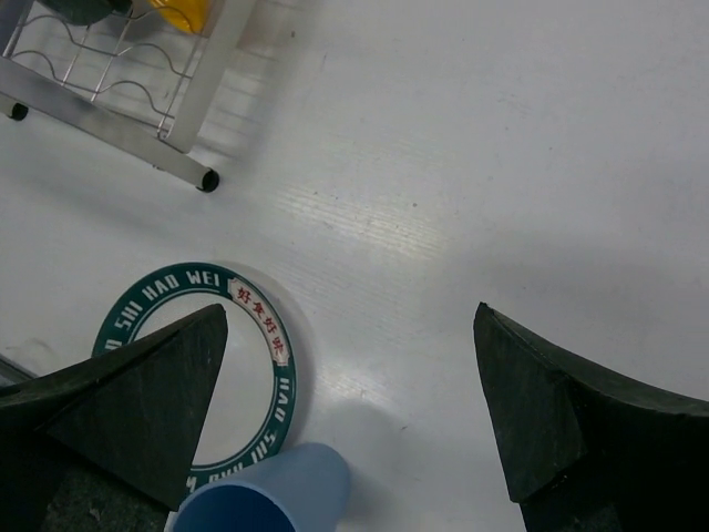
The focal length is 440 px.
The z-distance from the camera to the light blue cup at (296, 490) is 251 millimetres.
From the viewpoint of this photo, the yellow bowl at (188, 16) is 383 millimetres away.
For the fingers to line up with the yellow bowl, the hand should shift 153 millimetres left.
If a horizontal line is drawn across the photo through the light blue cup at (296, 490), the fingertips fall above it.
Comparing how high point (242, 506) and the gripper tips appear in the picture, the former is lower.
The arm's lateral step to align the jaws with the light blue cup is 33 millimetres left.
